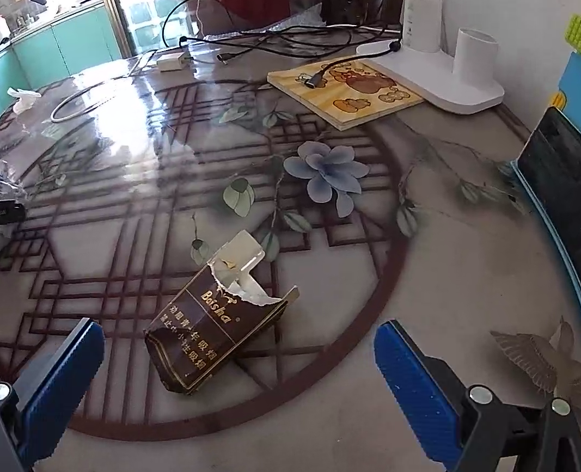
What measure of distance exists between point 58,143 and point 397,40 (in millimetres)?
539

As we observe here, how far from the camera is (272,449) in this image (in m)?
0.151

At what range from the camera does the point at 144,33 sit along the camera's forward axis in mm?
925

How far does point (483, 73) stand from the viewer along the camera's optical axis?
1.121 ft

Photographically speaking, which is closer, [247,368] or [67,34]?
[247,368]

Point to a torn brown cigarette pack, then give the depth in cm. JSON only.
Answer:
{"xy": [219, 315], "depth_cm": 16.9}

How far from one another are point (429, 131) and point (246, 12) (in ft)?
2.681

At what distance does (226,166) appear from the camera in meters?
0.296

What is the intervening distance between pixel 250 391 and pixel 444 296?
13.6cm

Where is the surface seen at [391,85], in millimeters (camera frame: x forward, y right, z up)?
(378, 133, 185)

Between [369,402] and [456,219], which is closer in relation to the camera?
[369,402]

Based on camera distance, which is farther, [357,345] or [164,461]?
[357,345]

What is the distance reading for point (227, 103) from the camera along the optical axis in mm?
373

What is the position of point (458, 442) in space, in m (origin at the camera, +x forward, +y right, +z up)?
(0.061, 0.042, -0.048)

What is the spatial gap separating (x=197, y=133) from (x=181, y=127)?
0.085 ft

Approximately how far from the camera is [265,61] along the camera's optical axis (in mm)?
456

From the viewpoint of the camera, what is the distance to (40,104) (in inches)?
18.45

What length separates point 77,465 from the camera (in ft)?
0.440
